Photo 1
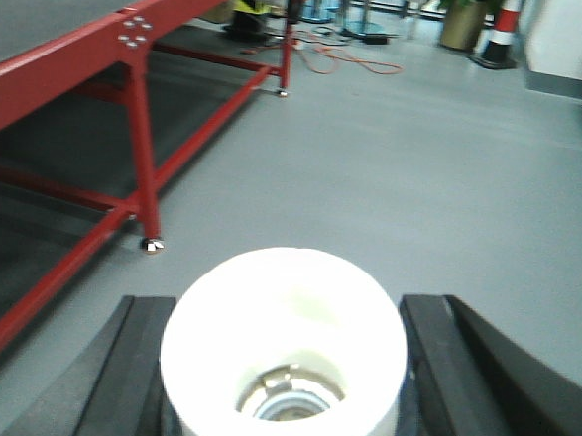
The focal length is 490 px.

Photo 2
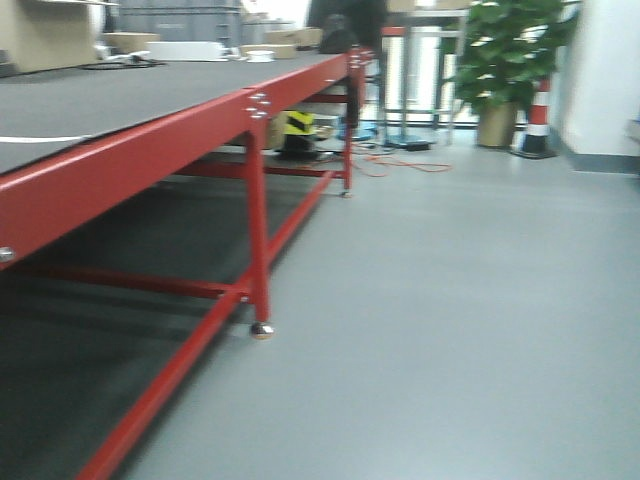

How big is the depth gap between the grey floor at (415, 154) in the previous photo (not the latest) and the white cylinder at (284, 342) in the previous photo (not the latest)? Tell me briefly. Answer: Approximately 2.19 metres.
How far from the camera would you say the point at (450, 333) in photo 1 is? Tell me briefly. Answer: Depth: 0.11 metres.
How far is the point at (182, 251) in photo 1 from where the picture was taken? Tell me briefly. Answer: Approximately 1.70 metres.
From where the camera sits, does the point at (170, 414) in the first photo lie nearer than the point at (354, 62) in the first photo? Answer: Yes.
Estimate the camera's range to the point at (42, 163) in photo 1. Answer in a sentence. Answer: The camera is 2.04 metres from the point at (42, 163) in photo 1.
